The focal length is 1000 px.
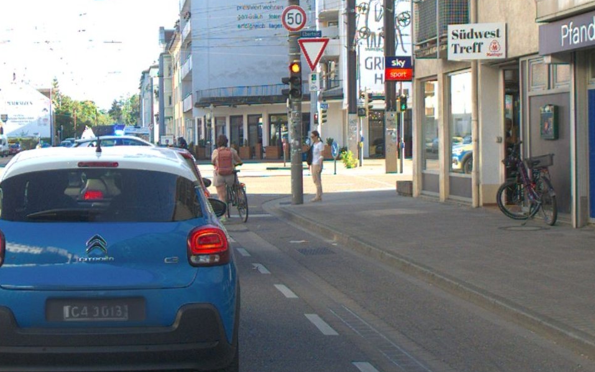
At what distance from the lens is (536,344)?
777 cm

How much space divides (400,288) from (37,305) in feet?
19.2

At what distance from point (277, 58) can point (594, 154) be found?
60.1 metres

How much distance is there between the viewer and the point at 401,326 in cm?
878

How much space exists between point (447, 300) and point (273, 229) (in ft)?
28.3

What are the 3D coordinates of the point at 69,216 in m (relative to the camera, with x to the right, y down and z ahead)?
(-1.27, 0.17, 5.54)

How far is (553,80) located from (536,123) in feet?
3.06

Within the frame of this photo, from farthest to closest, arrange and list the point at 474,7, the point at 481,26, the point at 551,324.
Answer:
the point at 474,7 > the point at 481,26 > the point at 551,324

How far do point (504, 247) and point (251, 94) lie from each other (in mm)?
61793

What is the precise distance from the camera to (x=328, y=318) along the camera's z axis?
9071 millimetres

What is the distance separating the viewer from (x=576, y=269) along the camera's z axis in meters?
10.8

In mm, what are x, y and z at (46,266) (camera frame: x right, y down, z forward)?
(-1375, 425, 5446)

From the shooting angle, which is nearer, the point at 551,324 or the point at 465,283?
the point at 551,324

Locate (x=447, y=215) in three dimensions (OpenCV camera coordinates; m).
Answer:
(2.59, 0.48, 17.80)

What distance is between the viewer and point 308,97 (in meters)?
64.8

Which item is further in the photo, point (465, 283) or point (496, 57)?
point (496, 57)

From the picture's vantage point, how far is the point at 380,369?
7.09m

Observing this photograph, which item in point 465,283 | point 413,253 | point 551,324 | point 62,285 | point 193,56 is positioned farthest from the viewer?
point 193,56

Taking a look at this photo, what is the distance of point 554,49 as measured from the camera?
14.8 m

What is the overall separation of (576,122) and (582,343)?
8052 mm

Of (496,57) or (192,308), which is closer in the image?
(192,308)

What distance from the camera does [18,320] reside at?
5.35 metres

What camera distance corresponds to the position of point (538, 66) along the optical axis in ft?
55.9
